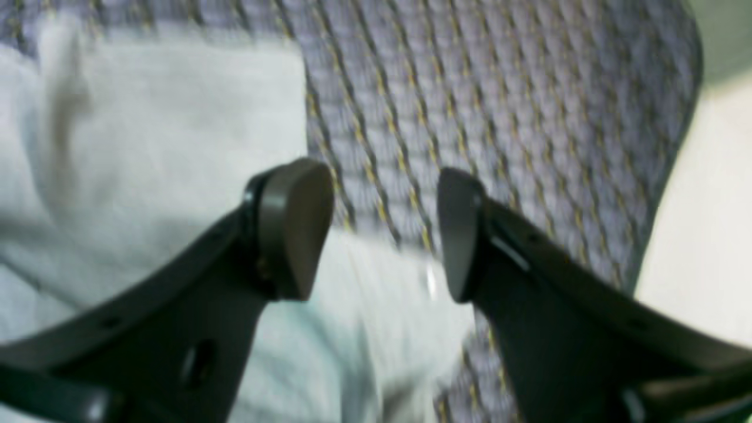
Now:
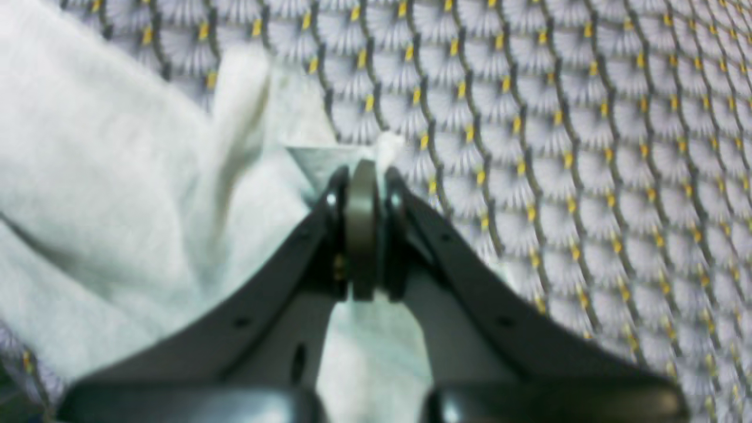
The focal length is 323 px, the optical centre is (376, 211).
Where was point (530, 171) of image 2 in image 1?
[348, 91]
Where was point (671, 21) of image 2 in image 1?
out of view
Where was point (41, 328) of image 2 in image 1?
out of view
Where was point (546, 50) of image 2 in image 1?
out of view
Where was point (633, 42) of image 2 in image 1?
out of view
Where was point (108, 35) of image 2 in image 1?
out of view
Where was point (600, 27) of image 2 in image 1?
out of view
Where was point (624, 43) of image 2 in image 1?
out of view
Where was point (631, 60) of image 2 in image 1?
out of view
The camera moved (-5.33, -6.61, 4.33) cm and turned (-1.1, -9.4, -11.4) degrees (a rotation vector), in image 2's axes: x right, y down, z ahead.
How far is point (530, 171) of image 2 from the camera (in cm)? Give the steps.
Same point in image 1: (348, 91)
Lens distortion: small
Without the rotation = (348, 91) rotated by (1.1, 9.4, 11.4) degrees = (426, 85)
Disparity in x = 426 − 530 = -104 px
Pixels from centre = 426 − 376 = 50 px
Depth = (focal length × move right − pixels from centre × move ahead) / disparity = (323 × (-5.33) − 50 × 4.33) / (-104) = (-1721.59 − 216.5) / (-104) = -1938.09 / (-104) = 18.6 cm
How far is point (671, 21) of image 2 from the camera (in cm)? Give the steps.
Same point in image 1: out of view, so can't triangulate
Depth ≈ 20.0 cm
